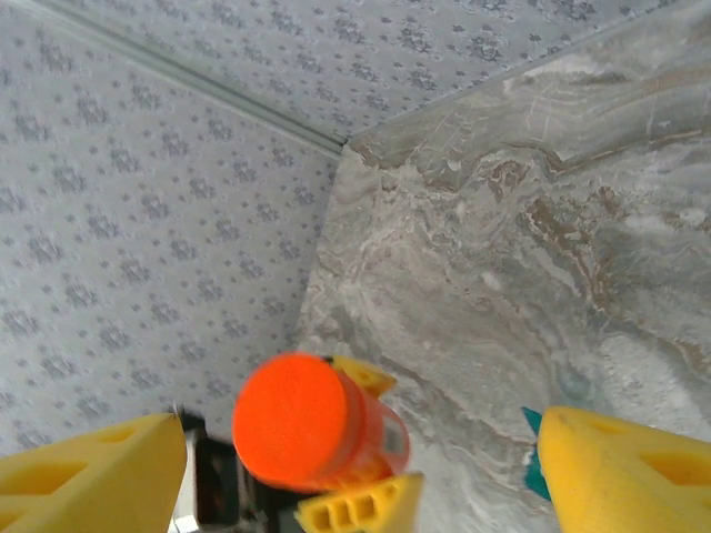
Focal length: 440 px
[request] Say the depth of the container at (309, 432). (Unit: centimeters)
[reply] The distance between the camera and the container at (309, 432) comes out to 16.4 centimetres.
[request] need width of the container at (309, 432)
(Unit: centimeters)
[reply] The width across the container at (309, 432) works out to 4.7 centimetres.
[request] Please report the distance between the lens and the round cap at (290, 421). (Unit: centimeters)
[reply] The depth of the round cap at (290, 421) is 16.7 centimetres.
